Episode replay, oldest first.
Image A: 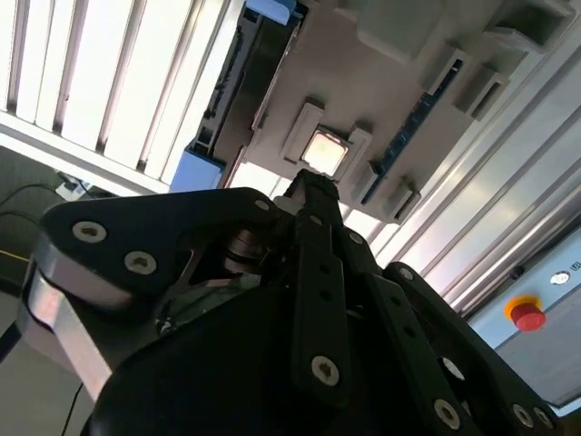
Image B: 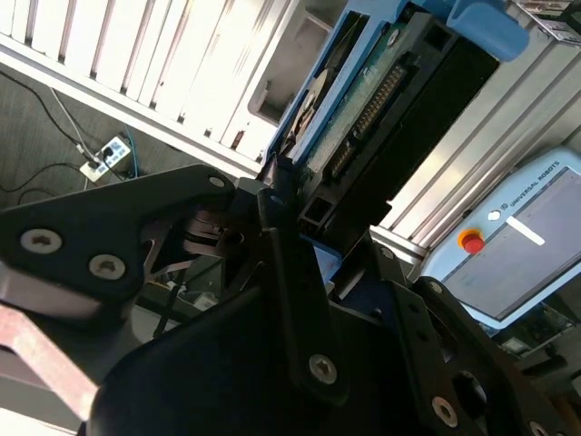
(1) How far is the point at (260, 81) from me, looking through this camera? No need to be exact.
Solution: 46 centimeters
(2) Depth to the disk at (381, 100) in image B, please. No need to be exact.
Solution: 10 centimeters
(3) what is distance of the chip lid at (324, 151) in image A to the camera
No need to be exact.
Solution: 31 centimeters
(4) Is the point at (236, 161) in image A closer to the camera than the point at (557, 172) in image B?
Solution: yes
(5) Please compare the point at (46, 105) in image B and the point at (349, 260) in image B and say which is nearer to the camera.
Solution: the point at (349, 260) in image B
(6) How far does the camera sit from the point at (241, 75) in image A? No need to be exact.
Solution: 15 centimeters
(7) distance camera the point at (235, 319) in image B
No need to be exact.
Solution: 7 centimeters
